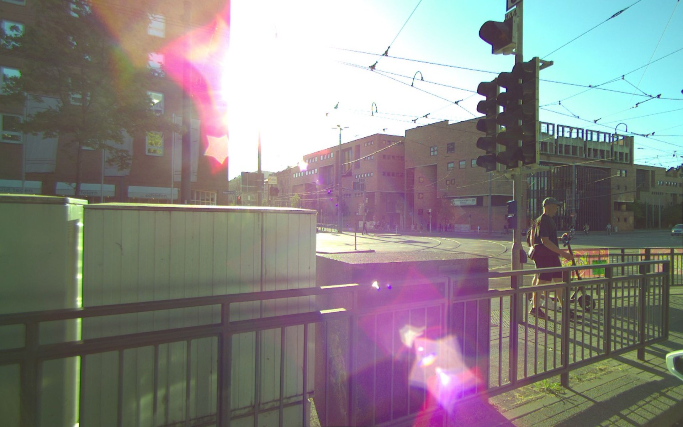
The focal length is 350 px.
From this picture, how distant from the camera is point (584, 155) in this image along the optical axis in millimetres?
71407

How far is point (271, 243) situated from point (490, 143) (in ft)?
65.0

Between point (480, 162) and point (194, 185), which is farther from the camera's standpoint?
point (194, 185)

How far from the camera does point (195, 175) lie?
2226 centimetres

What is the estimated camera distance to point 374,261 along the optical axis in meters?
13.0

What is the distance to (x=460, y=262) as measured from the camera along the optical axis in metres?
13.0

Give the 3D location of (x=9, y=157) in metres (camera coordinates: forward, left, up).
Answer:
(21.39, 20.46, 3.46)

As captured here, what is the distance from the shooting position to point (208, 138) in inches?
1062

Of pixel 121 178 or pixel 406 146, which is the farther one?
pixel 406 146

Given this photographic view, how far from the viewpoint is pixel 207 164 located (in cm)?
2693

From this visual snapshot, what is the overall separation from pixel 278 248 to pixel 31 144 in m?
13.7

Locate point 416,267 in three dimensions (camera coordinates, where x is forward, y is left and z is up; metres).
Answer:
(11.55, -2.39, -1.62)

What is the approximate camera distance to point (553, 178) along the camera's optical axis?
6517 cm

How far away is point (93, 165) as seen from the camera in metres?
23.4

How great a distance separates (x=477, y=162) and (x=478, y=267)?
7.22 metres

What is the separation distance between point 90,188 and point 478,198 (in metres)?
66.4

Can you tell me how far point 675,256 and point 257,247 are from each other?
57.2 ft

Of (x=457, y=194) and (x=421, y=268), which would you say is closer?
(x=421, y=268)

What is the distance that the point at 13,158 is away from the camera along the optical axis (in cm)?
2150

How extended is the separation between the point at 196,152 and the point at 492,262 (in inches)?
730

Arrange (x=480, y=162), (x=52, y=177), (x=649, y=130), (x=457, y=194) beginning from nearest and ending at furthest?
1. (x=480, y=162)
2. (x=649, y=130)
3. (x=52, y=177)
4. (x=457, y=194)

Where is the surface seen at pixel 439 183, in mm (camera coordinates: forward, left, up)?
(70340, -19049, 6208)

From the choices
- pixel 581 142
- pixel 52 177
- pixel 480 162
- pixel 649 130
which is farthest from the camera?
pixel 581 142
